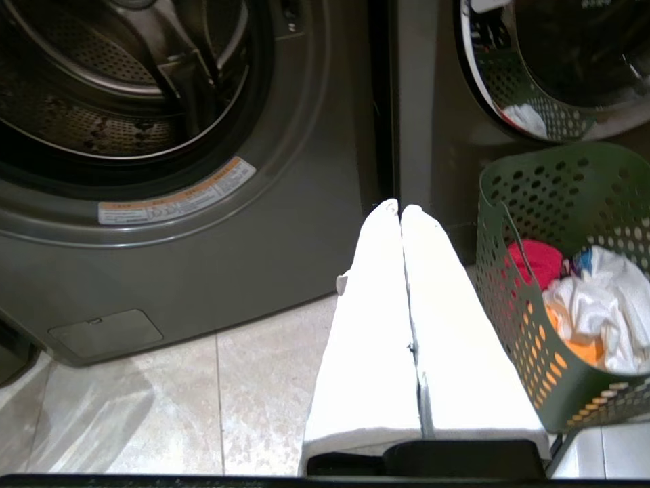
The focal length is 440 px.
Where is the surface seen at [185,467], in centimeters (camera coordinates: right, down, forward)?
(-23.4, 37.4, 75.3)

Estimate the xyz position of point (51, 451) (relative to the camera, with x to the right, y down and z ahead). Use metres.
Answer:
(-0.479, 0.364, 0.805)

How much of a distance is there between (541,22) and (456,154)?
8.57 inches

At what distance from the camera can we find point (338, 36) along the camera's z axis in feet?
1.815

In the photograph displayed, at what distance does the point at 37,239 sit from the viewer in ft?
2.135

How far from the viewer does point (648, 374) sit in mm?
476

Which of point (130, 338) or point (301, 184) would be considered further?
point (130, 338)

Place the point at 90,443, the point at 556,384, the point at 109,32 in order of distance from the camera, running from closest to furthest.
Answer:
1. the point at 556,384
2. the point at 90,443
3. the point at 109,32

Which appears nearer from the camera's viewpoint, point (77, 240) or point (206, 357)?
point (77, 240)

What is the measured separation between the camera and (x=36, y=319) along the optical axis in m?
0.768

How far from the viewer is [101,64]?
100.1 centimetres

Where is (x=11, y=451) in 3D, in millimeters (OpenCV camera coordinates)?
(-553, 366, 816)

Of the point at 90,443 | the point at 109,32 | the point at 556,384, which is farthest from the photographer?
the point at 109,32

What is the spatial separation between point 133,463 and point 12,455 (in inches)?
8.89

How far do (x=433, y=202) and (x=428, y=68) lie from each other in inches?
9.99

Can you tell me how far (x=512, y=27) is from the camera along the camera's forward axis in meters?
0.551

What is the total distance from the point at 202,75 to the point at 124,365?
2.143ft

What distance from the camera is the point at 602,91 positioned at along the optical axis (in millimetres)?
653

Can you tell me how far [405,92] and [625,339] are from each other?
0.498m

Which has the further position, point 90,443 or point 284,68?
point 90,443

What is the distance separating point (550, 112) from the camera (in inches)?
25.71

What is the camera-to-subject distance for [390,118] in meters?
0.720

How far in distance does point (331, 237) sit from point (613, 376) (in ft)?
1.593
